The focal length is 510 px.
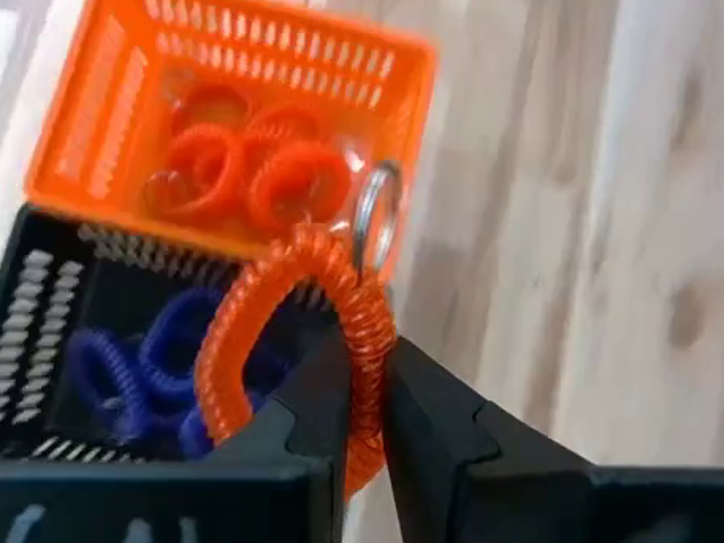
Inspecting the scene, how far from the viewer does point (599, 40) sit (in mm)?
314

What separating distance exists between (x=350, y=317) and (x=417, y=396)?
2.1cm

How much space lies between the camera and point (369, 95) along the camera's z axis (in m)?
0.260

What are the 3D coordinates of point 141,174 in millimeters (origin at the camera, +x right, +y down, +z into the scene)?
(-112, -49, 252)

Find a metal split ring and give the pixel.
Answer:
(377, 217)

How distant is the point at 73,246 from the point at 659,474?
0.243 meters

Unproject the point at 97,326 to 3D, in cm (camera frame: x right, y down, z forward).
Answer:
(-13.1, 2.7, 24.3)

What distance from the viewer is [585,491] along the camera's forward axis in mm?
39

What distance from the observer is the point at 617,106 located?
0.309m

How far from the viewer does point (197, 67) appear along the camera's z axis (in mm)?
262

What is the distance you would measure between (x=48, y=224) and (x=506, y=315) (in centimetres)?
22.6

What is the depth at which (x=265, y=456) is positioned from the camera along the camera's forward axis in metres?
0.058

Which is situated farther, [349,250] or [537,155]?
[537,155]

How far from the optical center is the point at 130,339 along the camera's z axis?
23.9 cm

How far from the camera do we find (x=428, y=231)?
281 mm

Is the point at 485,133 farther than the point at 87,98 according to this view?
Yes

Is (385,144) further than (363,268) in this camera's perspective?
Yes
